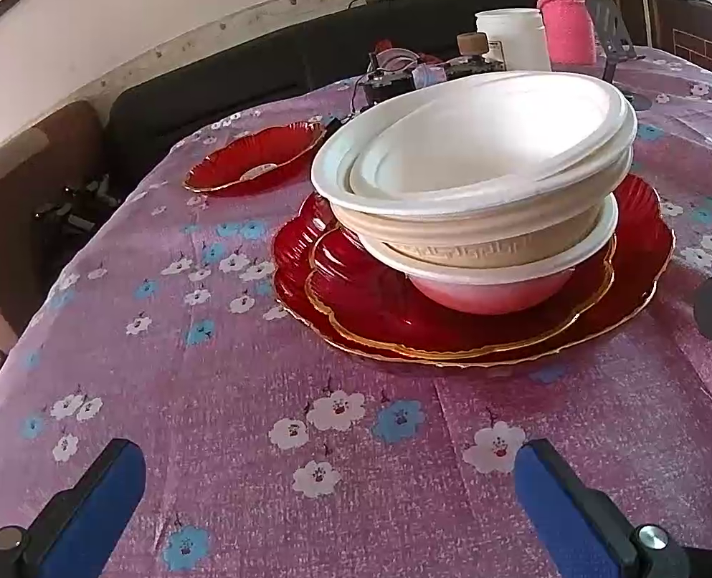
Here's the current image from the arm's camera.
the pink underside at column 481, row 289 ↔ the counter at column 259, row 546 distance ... 5.5 in
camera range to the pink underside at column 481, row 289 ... 7.2 in
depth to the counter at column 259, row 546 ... 5.9 in
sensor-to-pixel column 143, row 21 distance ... 56.3 in
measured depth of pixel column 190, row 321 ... 11.0 in
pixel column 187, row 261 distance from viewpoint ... 13.9 in
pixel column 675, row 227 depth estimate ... 9.2 in
